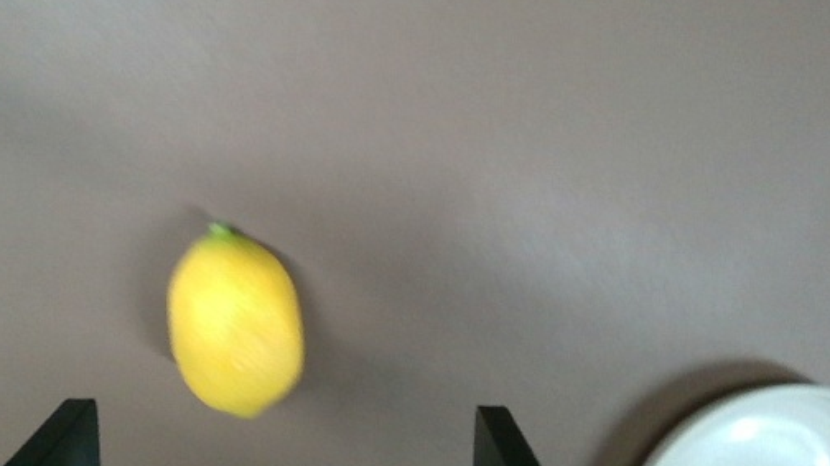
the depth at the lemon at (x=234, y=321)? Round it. around 28 cm
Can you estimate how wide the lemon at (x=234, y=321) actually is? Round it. around 6 cm
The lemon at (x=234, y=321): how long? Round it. around 9 cm
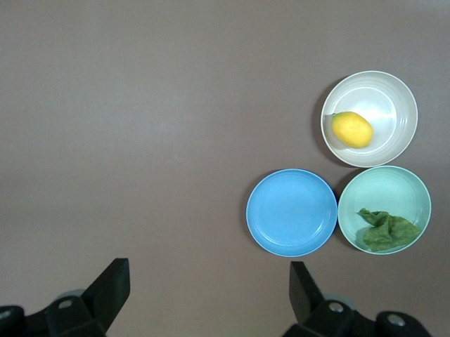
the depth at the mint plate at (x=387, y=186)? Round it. around 59 cm
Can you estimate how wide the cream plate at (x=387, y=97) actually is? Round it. around 20 cm
